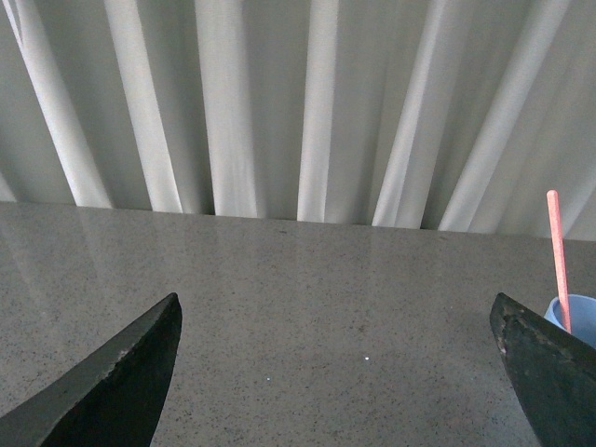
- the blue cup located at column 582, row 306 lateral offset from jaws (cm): 28.0 right
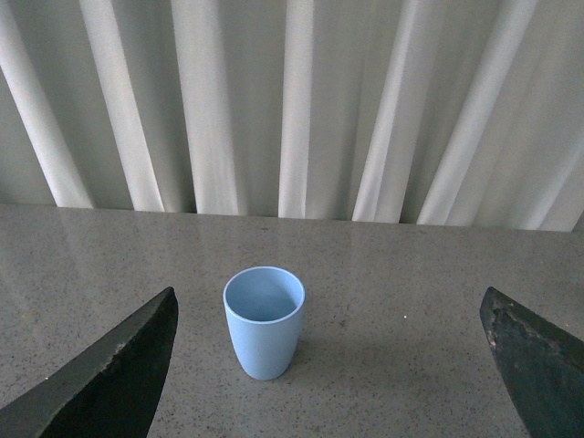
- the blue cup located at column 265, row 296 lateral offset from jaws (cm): 3.7 left
